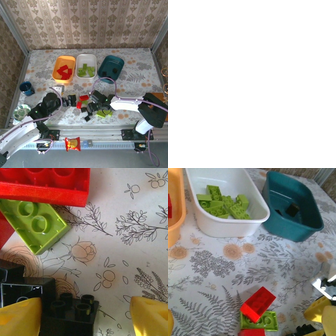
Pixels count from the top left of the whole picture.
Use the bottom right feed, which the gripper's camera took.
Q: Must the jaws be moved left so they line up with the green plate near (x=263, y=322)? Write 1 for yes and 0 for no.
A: 0
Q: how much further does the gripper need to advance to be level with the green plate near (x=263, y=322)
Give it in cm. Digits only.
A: 10.9
